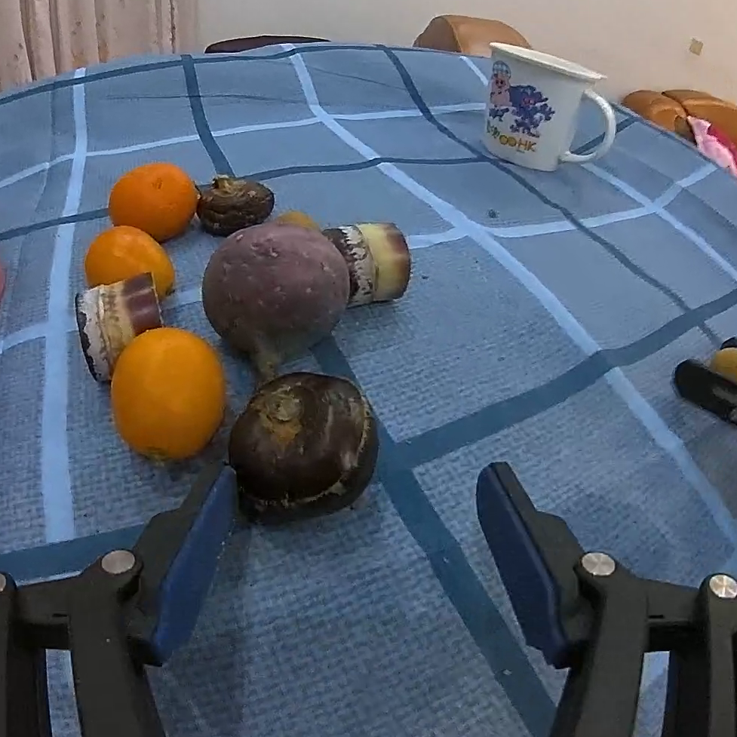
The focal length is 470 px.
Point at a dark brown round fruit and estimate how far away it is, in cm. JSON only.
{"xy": [305, 437], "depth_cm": 11.4}
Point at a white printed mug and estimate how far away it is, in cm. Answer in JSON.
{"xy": [535, 90], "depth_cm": 30.1}
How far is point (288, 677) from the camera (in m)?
0.094
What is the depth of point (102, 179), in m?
0.272
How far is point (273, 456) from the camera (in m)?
0.113
